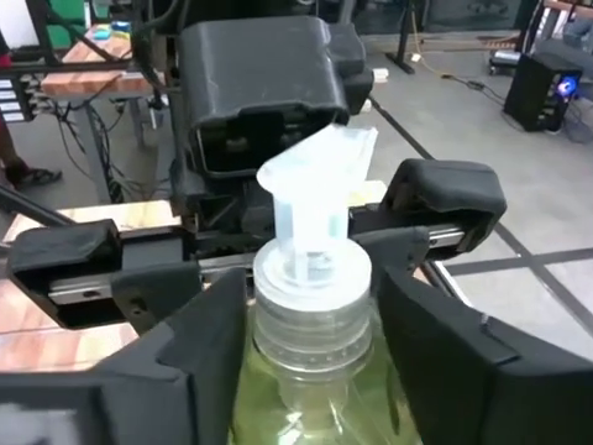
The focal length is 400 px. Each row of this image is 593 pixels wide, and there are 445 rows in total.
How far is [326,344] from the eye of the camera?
88 millimetres

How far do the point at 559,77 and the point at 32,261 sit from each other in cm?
356.1

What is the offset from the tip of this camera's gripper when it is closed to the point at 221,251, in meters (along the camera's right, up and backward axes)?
(-0.035, 0.007, -0.043)

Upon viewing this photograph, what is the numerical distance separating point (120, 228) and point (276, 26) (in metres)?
0.705

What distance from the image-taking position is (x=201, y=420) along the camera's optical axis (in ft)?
0.215

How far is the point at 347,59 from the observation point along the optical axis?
4.88 inches

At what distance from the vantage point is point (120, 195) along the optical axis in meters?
1.869

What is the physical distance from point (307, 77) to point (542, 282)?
207.3 cm

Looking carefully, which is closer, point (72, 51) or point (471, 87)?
point (72, 51)

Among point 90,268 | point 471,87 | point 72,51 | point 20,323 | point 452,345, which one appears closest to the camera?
point 452,345

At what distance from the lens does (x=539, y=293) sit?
1.782 meters

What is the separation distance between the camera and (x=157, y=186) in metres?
2.201

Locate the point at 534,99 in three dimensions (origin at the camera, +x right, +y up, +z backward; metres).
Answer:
(1.802, 0.933, -3.077)

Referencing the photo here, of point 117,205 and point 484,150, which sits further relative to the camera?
point 484,150

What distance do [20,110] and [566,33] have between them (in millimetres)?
3843

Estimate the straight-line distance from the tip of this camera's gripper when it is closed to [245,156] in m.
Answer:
0.050

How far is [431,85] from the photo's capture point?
3994mm

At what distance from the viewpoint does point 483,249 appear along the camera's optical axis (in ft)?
6.659

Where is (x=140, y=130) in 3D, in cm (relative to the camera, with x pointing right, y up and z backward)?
(-106.9, 62.9, -270.0)

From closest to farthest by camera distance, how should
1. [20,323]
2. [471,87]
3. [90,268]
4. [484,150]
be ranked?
1. [90,268]
2. [20,323]
3. [484,150]
4. [471,87]

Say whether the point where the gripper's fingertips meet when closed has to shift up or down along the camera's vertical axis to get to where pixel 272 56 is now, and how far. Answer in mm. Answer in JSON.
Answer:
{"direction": "up", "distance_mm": 66}

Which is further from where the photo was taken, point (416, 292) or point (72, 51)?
point (72, 51)

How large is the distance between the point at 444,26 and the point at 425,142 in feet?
8.816

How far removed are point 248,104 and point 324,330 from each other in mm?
63

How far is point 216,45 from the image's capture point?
114 millimetres

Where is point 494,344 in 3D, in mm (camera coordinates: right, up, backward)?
(32, -20, -66)

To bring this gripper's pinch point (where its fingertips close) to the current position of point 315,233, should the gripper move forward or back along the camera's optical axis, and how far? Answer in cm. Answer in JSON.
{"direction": "back", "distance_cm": 2.4}
